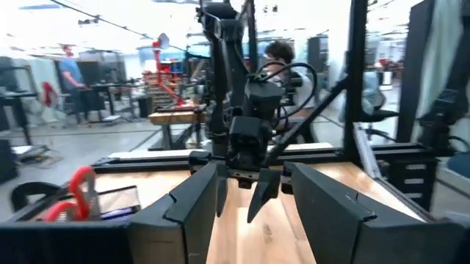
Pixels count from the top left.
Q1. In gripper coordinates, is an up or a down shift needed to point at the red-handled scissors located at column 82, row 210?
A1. It's down.

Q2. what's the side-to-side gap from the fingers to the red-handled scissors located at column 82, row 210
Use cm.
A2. 18.5 cm left, roughly.

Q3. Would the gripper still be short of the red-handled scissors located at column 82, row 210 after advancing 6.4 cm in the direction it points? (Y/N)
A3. Y

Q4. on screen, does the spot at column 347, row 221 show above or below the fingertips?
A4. The spot at column 347, row 221 appears below the fingertips in the picture.

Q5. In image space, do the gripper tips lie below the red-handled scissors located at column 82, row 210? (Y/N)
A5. N.

